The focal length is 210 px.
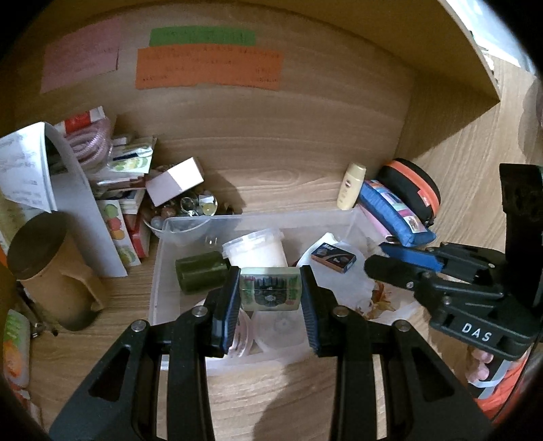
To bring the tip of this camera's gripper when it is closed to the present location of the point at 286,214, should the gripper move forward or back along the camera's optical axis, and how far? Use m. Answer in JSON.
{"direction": "forward", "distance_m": 0.121}

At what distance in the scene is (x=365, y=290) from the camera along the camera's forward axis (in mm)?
206

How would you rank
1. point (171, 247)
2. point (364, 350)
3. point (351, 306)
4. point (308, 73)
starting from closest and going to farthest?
point (364, 350) < point (351, 306) < point (171, 247) < point (308, 73)

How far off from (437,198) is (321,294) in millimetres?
374

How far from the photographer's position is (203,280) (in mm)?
209

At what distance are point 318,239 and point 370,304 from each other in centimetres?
12.6

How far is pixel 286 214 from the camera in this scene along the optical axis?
252mm

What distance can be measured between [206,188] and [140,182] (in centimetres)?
14.2

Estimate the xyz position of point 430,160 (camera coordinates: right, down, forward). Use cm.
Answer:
(33.8, -12.5, 33.6)

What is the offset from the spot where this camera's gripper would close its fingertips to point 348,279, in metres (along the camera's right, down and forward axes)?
(0.084, 0.030, 0.079)

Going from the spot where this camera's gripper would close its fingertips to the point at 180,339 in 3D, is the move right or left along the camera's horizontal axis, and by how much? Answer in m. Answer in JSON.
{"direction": "left", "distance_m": 0.032}

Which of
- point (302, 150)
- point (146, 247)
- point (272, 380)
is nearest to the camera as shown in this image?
point (272, 380)

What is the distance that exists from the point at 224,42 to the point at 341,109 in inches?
9.09

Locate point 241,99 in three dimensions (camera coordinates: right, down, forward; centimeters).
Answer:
(-4.3, -17.4, 26.6)

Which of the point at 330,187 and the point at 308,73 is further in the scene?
the point at 330,187

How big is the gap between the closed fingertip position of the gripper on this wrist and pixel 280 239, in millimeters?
83

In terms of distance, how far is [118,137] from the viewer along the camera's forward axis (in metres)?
0.192

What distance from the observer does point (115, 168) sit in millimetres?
170

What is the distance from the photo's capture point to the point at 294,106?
0.976 ft

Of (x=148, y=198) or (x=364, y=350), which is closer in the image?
(x=364, y=350)

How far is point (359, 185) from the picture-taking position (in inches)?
14.89

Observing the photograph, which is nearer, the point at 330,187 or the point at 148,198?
the point at 148,198

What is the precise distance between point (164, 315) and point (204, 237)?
12.0cm

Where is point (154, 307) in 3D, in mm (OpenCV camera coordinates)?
(-90, 67, 132)

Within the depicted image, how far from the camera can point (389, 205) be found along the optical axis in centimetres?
34.3

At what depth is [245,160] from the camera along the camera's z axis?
1.078 feet

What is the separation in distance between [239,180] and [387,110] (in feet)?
1.133
